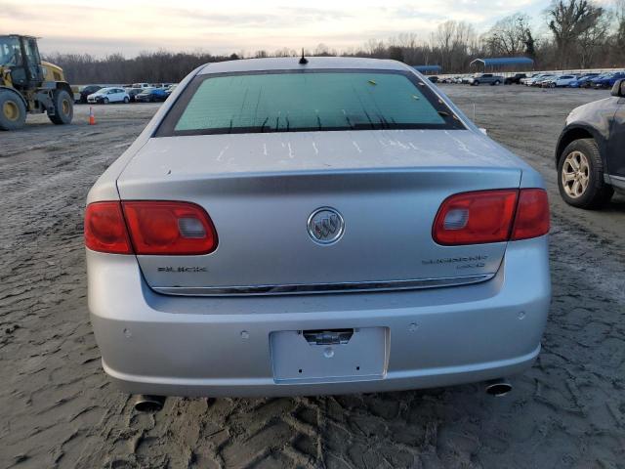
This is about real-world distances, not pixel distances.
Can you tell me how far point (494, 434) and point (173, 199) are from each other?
1713 mm

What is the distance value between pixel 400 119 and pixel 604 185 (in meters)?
3.95

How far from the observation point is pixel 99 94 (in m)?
43.0

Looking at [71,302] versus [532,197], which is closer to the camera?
[532,197]

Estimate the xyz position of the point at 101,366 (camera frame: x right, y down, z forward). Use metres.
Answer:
(-1.19, 0.75, 2.85)

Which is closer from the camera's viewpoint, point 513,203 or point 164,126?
point 513,203

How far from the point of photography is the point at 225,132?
2381mm

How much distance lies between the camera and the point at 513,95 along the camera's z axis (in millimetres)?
39844

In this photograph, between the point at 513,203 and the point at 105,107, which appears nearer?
the point at 513,203

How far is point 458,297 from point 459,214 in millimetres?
304

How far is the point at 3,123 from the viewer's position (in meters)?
16.9

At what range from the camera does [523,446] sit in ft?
7.11

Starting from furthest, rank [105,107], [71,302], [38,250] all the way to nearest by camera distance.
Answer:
1. [105,107]
2. [38,250]
3. [71,302]

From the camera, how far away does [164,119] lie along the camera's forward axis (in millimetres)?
2566

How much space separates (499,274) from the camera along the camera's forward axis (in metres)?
1.91

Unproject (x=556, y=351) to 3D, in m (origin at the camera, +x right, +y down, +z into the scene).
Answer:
(1.40, 0.67, 2.90)

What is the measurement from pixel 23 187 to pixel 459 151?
7.74m

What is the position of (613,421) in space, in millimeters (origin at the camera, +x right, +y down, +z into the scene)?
(1365, 847, 2291)

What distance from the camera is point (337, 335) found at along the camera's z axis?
1.83 m

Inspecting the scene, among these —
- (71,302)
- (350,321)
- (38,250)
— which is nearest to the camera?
(350,321)

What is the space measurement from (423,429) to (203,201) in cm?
142

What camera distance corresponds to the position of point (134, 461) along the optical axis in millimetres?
2127

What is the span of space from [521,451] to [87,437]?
190 centimetres
